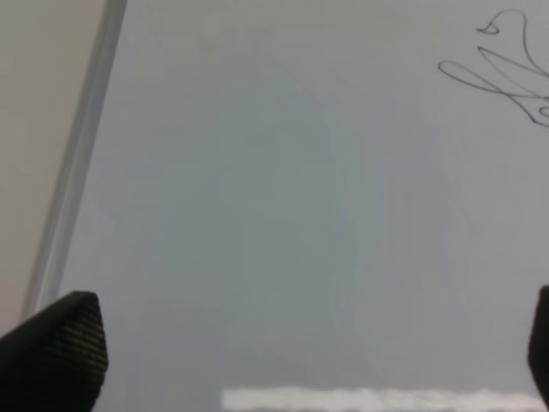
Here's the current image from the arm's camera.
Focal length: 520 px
* **closest to lens, the notes @ (505, 73) or pixel (332, 230):** Pixel (332, 230)
* **pixel (143, 172) camera distance:** 43.8cm
* **farther target (pixel (510, 210), pixel (425, 324)):** Pixel (510, 210)
* **dist the notes @ (505, 73) to pixel (143, 172):** 37.4cm
* **camera range gap pixel (227, 48) over pixel (342, 272):** 11.5cm
* **depth at pixel (292, 164):** 45.4cm
* **3D dist pixel (425, 324) to pixel (510, 210):** 13.6cm
